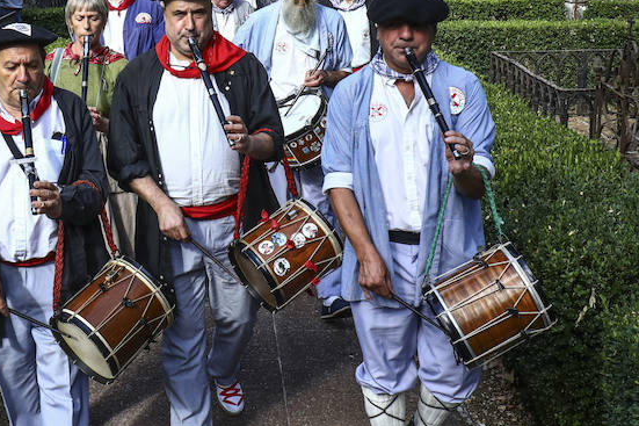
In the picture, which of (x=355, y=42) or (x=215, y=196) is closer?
(x=215, y=196)

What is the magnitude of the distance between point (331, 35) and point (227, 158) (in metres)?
2.34

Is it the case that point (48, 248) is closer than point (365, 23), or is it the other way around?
point (48, 248)

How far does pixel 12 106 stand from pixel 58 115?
0.20 metres

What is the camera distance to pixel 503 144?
6760 mm

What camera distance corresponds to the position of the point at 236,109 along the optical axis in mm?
4746

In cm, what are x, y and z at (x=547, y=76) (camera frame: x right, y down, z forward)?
(243, -149, 1142)

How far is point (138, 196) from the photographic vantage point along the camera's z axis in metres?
4.72

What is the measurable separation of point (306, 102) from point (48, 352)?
2.75 m

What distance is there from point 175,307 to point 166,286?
0.36 ft

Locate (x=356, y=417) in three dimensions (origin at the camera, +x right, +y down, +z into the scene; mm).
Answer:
(170, 1003, 5344)

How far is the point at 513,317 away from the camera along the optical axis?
4.05m

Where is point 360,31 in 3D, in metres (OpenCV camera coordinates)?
(0.28, -1.27, 7.28)

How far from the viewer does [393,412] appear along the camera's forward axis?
14.6 ft

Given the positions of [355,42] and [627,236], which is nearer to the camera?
[627,236]

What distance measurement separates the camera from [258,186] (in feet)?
15.8

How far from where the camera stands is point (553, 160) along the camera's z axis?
614cm

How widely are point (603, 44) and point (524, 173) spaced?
316 inches

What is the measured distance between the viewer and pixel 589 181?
18.8ft

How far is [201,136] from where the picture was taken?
4.64 m

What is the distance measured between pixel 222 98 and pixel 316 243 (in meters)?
0.82
